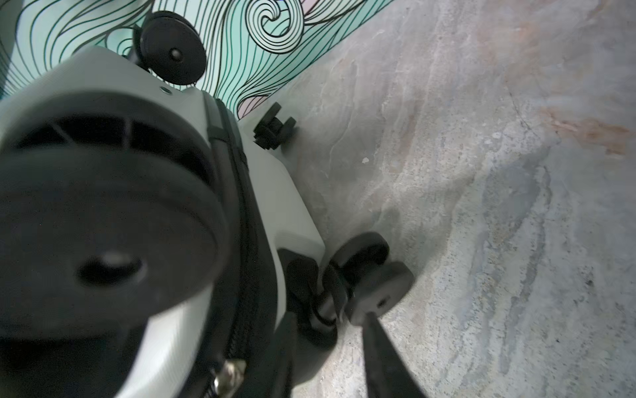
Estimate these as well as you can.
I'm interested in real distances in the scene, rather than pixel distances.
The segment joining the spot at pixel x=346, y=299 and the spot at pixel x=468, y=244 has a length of 4.0 in.
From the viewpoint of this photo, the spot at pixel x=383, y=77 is 11.5 in away.
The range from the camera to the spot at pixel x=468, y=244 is 6.7 in.
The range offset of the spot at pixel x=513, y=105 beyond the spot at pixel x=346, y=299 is 1.4 in.
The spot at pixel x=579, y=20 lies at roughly 7.3 in from the camera.
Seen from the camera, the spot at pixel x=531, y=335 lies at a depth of 5.3 in.
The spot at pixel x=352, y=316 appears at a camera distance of 6.1 in.
